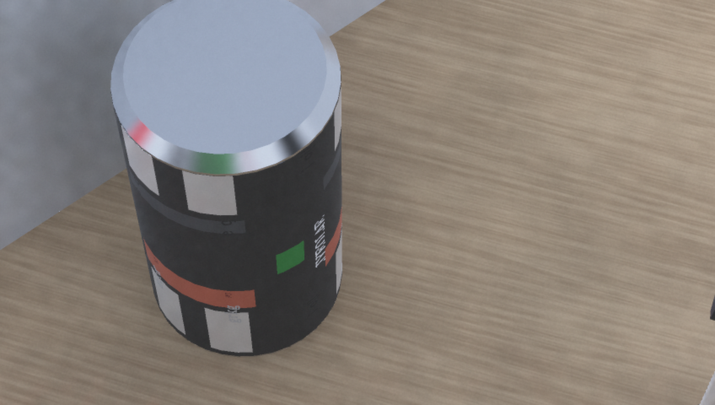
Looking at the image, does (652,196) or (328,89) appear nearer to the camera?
(328,89)

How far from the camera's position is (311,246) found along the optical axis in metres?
0.489

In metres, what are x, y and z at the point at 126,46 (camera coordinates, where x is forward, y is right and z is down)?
(0.455, -0.066, -0.045)

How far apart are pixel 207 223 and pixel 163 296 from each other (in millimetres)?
71

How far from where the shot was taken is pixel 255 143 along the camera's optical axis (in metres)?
0.436

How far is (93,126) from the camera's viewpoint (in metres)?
0.544

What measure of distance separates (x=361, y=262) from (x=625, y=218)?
0.097 metres

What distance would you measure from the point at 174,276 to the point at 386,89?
0.137 m

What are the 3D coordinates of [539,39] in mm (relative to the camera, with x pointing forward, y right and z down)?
(609, 70, -63)

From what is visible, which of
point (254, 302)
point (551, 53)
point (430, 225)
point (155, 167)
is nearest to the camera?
point (155, 167)

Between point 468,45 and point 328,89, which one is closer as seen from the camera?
point 328,89

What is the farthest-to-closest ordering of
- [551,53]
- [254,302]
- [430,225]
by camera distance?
[551,53]
[430,225]
[254,302]

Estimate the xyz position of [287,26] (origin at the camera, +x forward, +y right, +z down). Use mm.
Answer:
(458, -20, -51)

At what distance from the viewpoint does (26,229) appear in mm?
561

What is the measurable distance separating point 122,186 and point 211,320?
0.084m

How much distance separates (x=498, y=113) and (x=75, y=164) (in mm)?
158

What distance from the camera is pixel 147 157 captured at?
442 millimetres

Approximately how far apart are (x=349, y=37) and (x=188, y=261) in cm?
15.8

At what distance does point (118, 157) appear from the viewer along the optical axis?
0.568 metres

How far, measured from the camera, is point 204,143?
1.431 ft

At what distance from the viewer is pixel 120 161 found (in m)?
0.571

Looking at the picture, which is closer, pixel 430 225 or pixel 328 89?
pixel 328 89

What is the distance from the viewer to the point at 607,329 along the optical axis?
54.3cm
